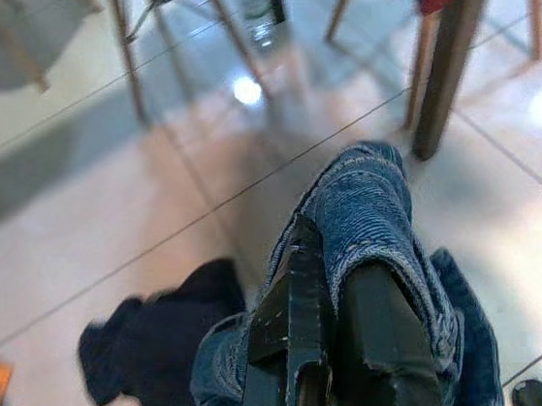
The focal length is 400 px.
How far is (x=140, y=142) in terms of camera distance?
96.0 cm

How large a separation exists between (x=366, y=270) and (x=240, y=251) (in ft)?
2.494

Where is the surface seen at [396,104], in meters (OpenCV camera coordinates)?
(0.288, -0.228, 0.894)

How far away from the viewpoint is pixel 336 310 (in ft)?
0.214

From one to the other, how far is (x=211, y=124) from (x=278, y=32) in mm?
319

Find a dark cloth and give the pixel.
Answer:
(161, 332)

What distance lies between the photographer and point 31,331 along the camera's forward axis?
2.764 feet

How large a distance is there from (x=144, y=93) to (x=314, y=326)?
3.440 ft

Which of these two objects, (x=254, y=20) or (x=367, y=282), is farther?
(x=254, y=20)

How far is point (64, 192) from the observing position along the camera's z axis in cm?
93.8

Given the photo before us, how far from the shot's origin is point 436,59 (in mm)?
617

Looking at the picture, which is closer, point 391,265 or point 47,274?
point 391,265

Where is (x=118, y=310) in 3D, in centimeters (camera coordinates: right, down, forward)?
(-30.7, 21.7, 80.9)

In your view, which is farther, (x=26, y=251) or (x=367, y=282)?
(x=26, y=251)

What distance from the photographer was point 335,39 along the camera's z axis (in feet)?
3.235

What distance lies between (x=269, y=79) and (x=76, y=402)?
2.608 ft

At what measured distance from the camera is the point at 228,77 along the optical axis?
3.254ft

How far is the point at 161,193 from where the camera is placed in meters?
0.897
